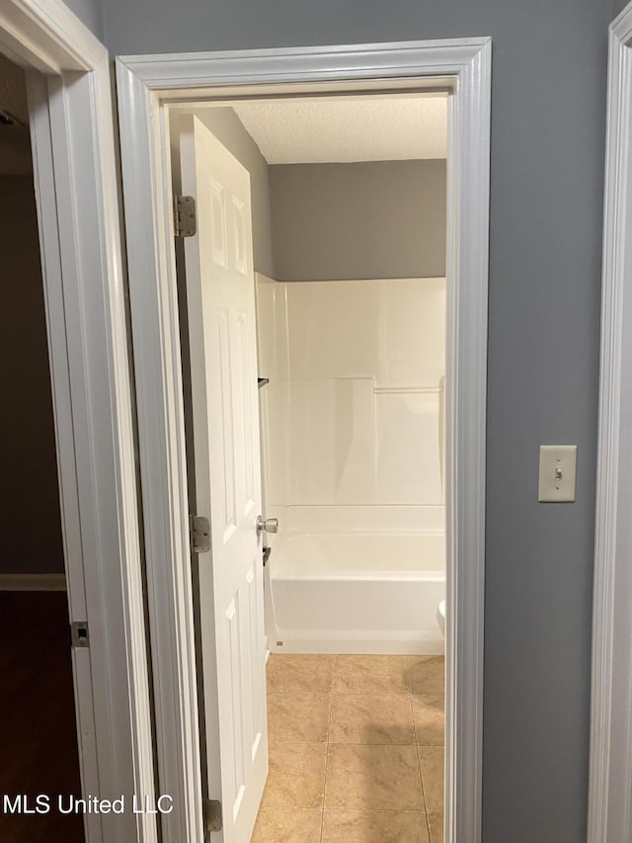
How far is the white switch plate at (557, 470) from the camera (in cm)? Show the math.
Edges: (557, 445), (556, 503)
Actual size ≈ 12.6 cm
Apparent size = √((557 − 556)² + (503 − 445)²) = 58 px
Focal length ≈ 660 px
Distance = focal length × actual size ÷ apparent size = 660 × 12.6 ÷ 58 = 143.4 cm
